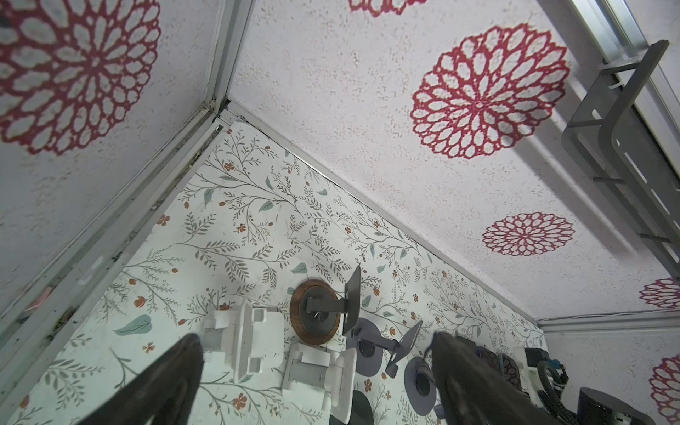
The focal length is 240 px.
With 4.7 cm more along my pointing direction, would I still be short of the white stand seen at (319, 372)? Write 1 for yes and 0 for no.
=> 1
